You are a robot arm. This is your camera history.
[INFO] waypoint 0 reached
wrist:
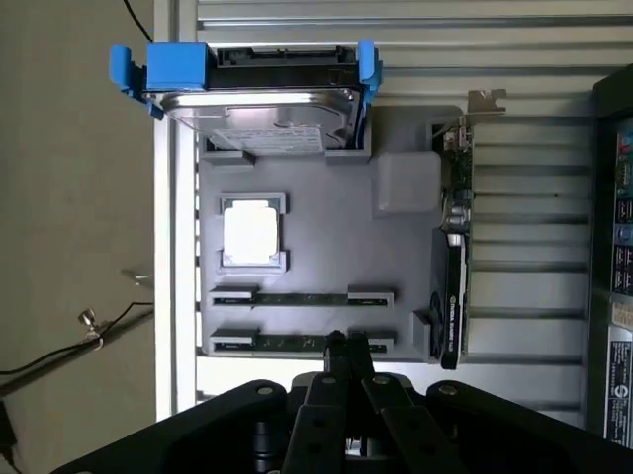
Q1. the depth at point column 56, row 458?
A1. About 128.6 cm

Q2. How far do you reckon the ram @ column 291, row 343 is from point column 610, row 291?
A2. About 25.2 cm

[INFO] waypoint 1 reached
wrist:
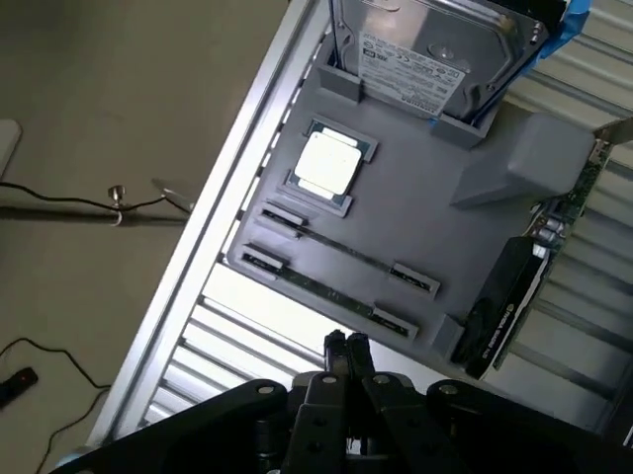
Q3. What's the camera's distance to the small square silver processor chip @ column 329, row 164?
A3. About 29.5 cm

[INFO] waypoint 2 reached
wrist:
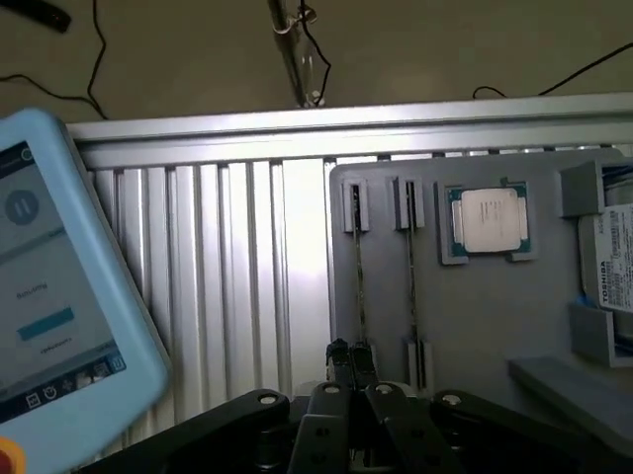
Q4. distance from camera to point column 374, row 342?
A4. About 27.2 cm

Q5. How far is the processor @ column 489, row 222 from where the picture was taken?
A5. About 25.9 cm

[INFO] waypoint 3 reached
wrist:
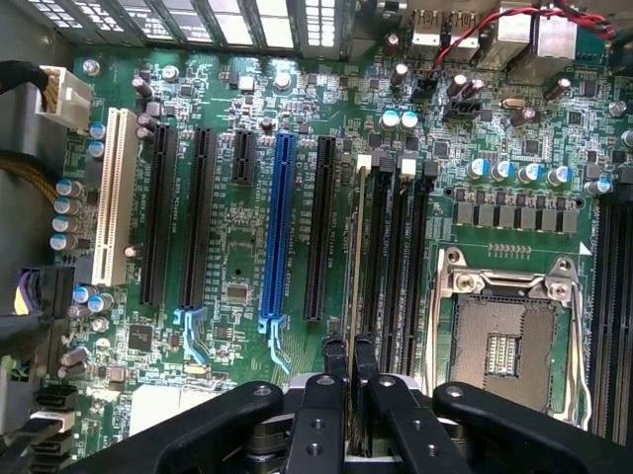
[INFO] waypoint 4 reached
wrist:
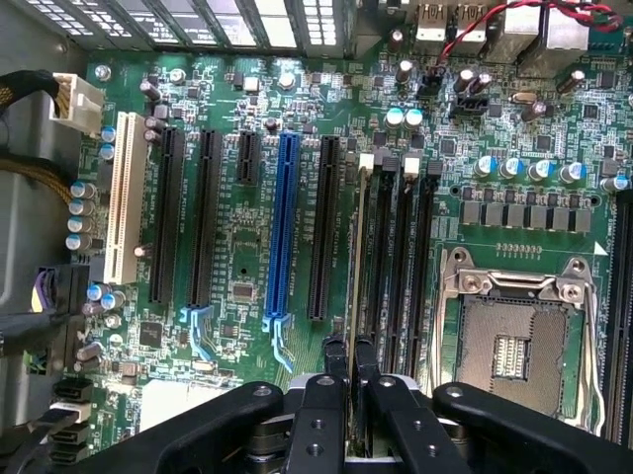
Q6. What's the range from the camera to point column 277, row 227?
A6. About 19.1 cm

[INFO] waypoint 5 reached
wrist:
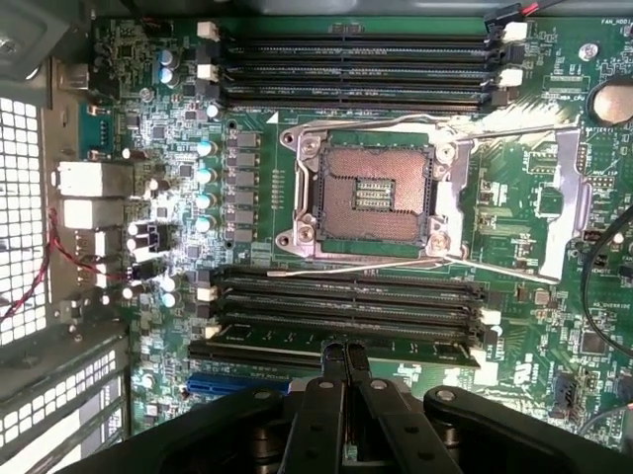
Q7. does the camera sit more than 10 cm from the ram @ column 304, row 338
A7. Yep

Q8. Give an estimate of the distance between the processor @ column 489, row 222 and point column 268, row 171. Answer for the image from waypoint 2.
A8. About 16.0 cm

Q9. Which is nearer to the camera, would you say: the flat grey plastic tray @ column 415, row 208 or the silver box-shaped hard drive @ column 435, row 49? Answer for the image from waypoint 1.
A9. The silver box-shaped hard drive

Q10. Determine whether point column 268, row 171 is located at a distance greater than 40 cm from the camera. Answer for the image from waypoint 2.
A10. Nope

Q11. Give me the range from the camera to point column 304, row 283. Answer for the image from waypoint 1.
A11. About 29.4 cm

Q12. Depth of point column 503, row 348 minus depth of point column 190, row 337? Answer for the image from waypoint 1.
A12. About -10.6 cm

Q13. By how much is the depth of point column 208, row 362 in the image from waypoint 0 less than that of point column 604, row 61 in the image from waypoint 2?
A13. 78.3 cm

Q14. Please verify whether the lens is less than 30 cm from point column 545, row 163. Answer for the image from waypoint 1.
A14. Yep

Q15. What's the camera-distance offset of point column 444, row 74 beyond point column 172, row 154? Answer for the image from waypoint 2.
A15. About 84.7 cm

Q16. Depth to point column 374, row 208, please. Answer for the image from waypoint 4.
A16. About 19.4 cm

